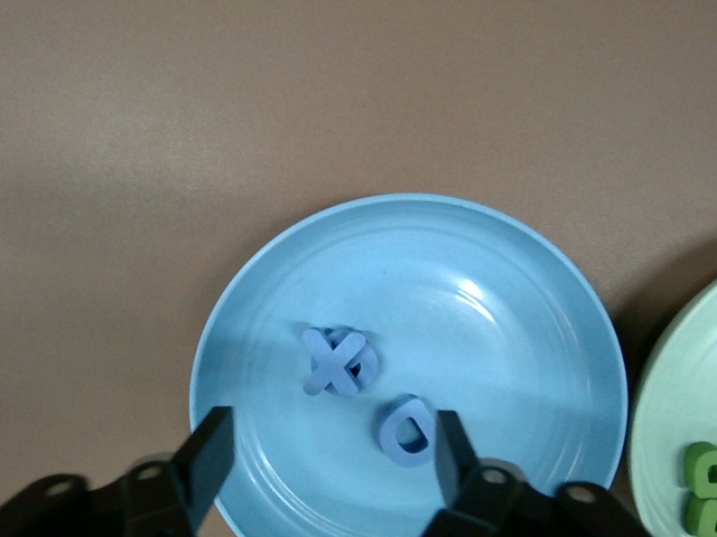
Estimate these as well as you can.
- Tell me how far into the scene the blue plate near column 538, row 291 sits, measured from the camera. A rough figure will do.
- Roughly 0.20m from the viewpoint.
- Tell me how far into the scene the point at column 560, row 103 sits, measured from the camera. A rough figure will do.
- Roughly 0.21m from the viewpoint.
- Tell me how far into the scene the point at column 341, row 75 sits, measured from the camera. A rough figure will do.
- Roughly 0.21m from the viewpoint.
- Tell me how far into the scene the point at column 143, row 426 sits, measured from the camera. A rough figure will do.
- Roughly 0.23m from the viewpoint.
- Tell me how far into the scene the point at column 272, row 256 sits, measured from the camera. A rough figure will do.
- Roughly 0.19m from the viewpoint.
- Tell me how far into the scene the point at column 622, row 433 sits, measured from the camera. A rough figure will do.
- Roughly 0.19m from the viewpoint.
